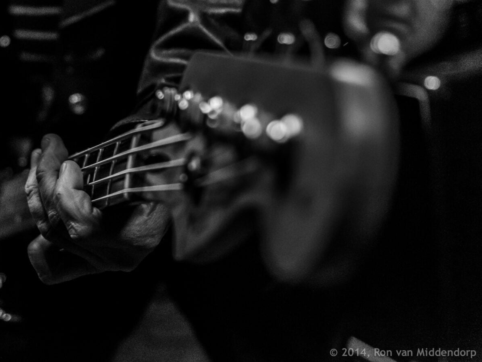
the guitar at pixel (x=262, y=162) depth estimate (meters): 0.60
